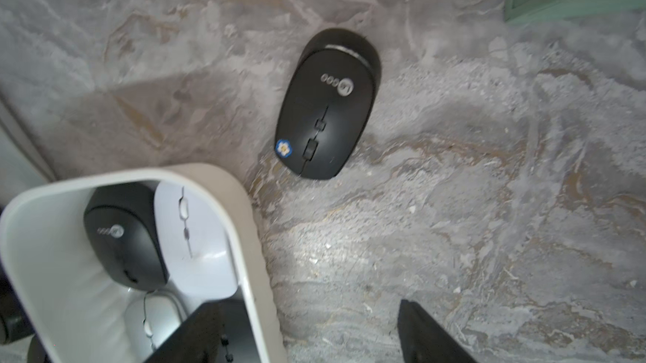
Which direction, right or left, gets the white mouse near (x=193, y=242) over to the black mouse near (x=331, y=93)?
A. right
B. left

A

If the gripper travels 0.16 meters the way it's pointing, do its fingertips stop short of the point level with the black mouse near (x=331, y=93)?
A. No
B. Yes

A

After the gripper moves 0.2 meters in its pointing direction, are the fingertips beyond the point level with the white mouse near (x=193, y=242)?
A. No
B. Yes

B

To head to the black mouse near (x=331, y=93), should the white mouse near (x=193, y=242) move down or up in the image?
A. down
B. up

B

